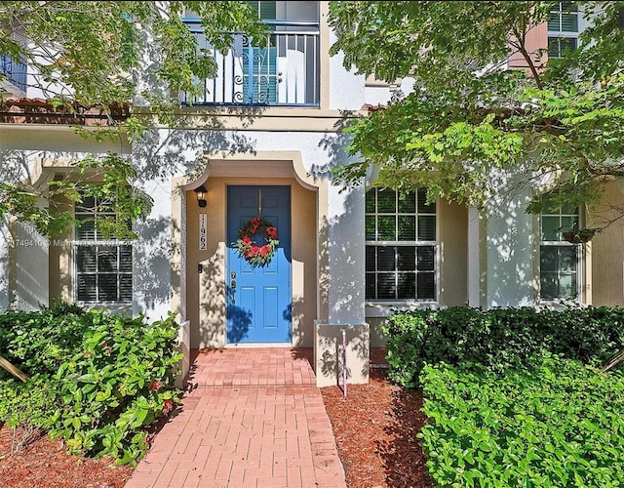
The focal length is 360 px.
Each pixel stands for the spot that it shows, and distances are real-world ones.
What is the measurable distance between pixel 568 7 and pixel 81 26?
4208mm

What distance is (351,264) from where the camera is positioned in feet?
15.9

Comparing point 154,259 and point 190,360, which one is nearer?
point 154,259

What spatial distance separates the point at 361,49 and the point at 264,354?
4.53m

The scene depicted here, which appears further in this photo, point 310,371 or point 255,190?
point 255,190

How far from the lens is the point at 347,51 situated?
10.8 feet

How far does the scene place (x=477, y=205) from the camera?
15.7 feet

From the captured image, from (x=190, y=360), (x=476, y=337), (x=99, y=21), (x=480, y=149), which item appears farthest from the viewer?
(x=190, y=360)

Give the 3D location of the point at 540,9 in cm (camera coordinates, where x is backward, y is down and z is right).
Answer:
(-261, -168, 164)

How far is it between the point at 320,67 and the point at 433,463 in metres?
4.57

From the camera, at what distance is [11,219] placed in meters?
5.03

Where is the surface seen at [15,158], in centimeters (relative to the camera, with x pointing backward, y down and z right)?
(-488, -115, -399)

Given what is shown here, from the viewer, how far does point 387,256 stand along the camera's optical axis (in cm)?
633

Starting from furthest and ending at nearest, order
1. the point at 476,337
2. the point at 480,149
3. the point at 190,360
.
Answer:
the point at 190,360, the point at 476,337, the point at 480,149

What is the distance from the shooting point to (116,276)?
19.8 feet

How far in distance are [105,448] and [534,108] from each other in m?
4.74

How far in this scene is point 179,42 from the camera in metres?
3.57

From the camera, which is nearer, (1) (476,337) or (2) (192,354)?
(1) (476,337)

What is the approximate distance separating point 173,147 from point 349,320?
3230 millimetres

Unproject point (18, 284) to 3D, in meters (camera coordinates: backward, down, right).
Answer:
(-5.21, 0.58, -4.22)

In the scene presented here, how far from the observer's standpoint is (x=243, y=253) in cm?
614

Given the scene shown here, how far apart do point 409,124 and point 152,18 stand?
7.14 ft

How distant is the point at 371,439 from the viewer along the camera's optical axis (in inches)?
138
